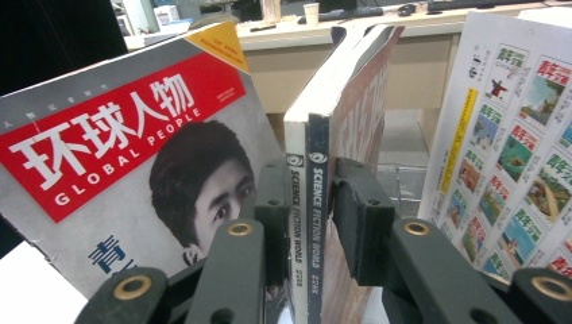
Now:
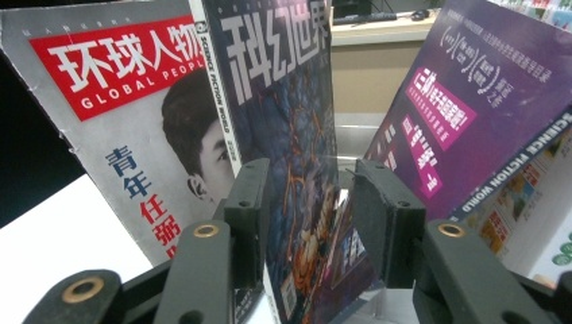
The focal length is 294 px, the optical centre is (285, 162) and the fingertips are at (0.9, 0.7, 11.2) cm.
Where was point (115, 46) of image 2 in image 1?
[91, 122]
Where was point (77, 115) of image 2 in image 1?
[51, 217]
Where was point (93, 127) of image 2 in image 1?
[72, 225]
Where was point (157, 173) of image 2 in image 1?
[148, 256]
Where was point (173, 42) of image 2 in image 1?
[157, 100]
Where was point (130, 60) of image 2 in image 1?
[109, 133]
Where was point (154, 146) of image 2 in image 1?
[143, 226]
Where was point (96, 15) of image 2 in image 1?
[66, 90]
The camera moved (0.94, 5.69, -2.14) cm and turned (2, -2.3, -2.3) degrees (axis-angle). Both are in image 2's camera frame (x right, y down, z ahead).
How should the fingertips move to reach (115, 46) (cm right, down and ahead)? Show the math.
Match in image 1: (91, 122)
Lens distortion: small
Without the rotation = (91, 122) rotated by (-2, 2.3, 2.3) degrees = (110, 126)
Parallax in y = 126 − 46 = 80 px
Pixels from centre = 126 − 162 = -36 px
Depth = (focal length × move down − pixels from centre × move ahead) ÷ parallax = (294 × 5.69 − (-36) × (-2.14)) ÷ 80 = (1672.86 − 77.04) ÷ 80 = 1595.82 ÷ 80 = 19.9 cm
Right of the camera ≈ -11.7 cm
Down from the camera ≈ -7.9 cm
From the fingertips = (right, down, depth) − fingertips = (-11.7, -7.9, 19.9) − (0.9, 0.7, 11.2) = (-12.6, -8.6, 8.7) cm
Between the fingers? no
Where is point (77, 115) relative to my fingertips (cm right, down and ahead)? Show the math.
Match in image 1: (51, 217)
Lens distortion: small
Without the rotation = (51, 217) rotated by (-2, 2.3, 2.3) degrees = (66, 217)
Parallax in y = 217 − 115 = 102 px
Pixels from centre = 217 − 162 = 55 px
Depth = (focal length × move down − pixels from centre × move ahead) ÷ parallax = (294 × 5.69 − 55 × (-2.14)) ÷ 102 = (1672.86 − (-117.7)) ÷ 102 = 1790.56 ÷ 102 = 17.6 cm
Right of the camera ≈ -12.6 cm
Down from the camera ≈ -2.9 cm
From the fingertips = (right, down, depth) − fingertips = (-12.6, -2.9, 17.6) − (0.9, 0.7, 11.2) = (-13.5, -3.6, 6.4) cm
Between the fingers? no
